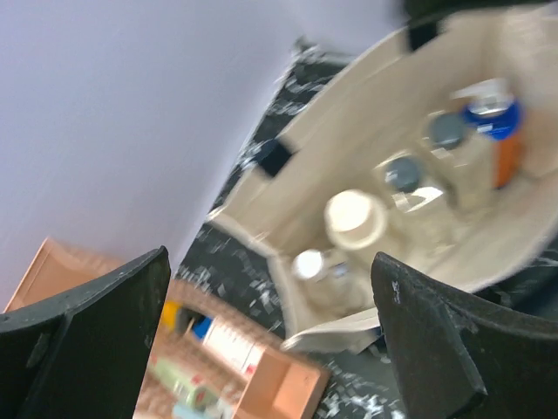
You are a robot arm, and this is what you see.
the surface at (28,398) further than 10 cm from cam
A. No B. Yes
A
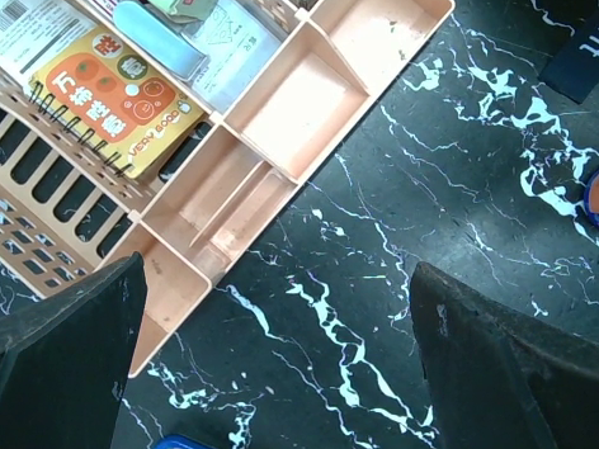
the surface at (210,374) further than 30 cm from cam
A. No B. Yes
B
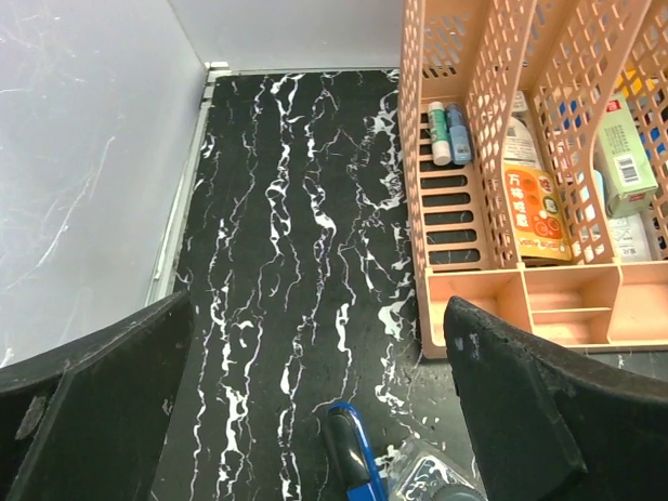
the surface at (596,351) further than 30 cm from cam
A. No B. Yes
B
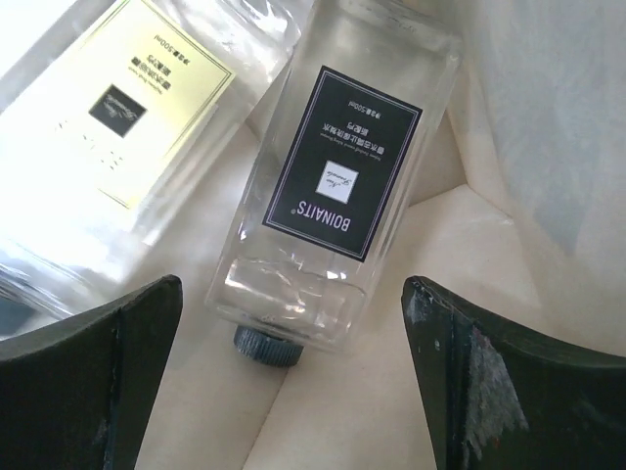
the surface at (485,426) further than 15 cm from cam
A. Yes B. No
B
